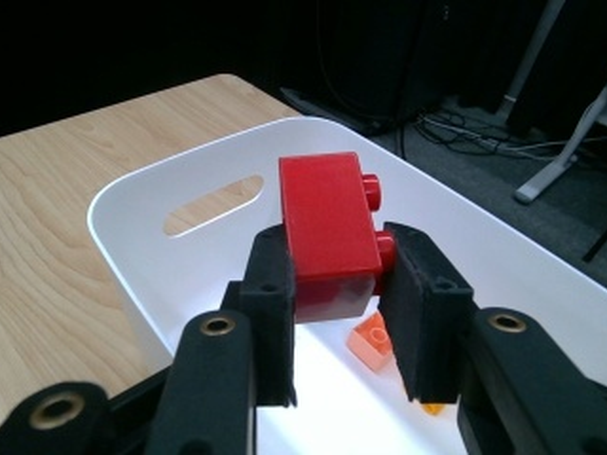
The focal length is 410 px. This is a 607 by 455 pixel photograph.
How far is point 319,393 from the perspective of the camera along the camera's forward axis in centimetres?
29.9

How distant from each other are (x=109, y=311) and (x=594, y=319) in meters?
0.33

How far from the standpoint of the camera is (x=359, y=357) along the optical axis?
0.32 meters

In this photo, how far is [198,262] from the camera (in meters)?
0.30

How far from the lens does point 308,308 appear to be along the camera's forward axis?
9.9 cm

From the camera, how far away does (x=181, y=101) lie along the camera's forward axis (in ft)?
1.89

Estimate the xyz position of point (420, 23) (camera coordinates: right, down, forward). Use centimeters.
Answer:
(39.3, -68.7, 138.2)

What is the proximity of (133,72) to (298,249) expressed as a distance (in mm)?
1192

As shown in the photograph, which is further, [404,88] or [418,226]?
[404,88]

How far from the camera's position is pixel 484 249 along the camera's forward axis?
24.7 centimetres

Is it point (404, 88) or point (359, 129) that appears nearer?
point (404, 88)

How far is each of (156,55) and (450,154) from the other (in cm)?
125.9

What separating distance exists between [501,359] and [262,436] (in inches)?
9.79

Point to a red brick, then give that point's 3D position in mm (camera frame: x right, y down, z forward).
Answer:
(327, 228), at (5, 0, 94)

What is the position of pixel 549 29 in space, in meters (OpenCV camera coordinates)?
(1.063, -0.859, 1.770)

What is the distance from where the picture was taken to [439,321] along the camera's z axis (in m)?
0.07

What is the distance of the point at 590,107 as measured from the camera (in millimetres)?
1613

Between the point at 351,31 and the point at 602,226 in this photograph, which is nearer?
the point at 351,31
